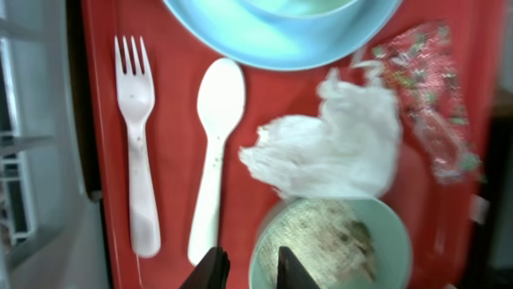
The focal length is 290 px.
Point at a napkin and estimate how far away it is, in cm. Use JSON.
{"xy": [332, 141], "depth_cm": 19.5}
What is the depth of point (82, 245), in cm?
18.5
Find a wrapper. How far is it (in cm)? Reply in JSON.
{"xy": [430, 97], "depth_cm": 23.3}
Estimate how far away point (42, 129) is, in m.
0.149
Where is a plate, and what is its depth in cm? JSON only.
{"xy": [278, 35], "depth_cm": 20.3}
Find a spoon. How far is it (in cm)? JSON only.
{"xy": [213, 152], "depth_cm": 21.7}
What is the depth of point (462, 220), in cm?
25.1
